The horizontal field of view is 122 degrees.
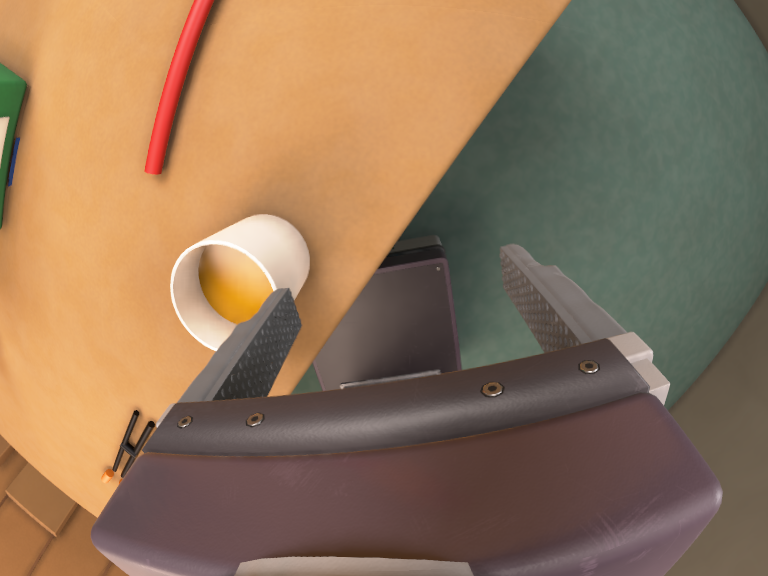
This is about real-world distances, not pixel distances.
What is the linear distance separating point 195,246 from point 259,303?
0.243 ft

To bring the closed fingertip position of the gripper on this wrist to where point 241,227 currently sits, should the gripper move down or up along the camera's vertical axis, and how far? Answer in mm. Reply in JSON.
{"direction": "up", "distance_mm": 44}

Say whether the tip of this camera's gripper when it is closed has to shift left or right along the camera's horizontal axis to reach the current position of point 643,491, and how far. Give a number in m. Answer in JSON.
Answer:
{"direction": "right", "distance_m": 0.029}

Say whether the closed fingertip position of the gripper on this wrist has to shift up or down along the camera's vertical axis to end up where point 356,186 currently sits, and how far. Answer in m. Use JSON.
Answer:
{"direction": "up", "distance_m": 0.083}

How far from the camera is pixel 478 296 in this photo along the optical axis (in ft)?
3.629

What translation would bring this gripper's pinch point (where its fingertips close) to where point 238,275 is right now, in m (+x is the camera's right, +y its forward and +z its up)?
(-0.118, 0.075, 0.010)

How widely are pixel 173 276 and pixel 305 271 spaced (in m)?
0.110

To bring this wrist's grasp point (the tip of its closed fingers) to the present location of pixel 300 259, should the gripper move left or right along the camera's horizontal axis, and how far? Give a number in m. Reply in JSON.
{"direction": "left", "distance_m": 0.073}

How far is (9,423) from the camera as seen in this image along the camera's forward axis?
50.8cm

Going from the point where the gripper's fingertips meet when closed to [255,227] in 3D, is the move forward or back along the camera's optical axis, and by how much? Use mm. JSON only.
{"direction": "forward", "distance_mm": 67}

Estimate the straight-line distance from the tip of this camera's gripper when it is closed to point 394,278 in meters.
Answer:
0.650

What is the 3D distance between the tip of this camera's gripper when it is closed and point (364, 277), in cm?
13.5

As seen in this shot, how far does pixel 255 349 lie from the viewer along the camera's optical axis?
0.448ft

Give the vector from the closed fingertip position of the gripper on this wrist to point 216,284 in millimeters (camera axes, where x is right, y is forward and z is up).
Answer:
(-139, 78, 3)

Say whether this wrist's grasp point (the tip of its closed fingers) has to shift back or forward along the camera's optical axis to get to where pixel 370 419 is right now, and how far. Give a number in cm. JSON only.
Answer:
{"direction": "back", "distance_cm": 12.0}

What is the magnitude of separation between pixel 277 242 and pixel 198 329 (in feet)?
0.294

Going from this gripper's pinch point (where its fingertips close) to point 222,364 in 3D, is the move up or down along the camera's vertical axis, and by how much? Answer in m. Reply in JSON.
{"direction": "down", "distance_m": 0.028}

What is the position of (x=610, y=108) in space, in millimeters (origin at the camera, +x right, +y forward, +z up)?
(688, 849, 545)

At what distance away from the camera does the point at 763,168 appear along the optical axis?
2.724 ft

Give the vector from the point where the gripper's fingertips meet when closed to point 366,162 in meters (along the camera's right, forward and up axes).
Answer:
(-0.021, 0.094, 0.102)
